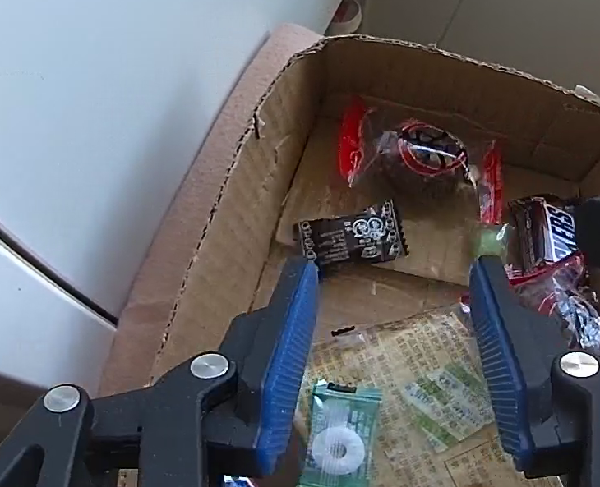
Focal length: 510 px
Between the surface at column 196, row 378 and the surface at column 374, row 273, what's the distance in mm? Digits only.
160
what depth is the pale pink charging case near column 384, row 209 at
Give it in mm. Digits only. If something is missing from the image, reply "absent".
absent
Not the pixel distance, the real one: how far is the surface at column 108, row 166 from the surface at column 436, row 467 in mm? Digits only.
168
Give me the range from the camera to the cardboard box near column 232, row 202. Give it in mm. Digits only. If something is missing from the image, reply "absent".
194
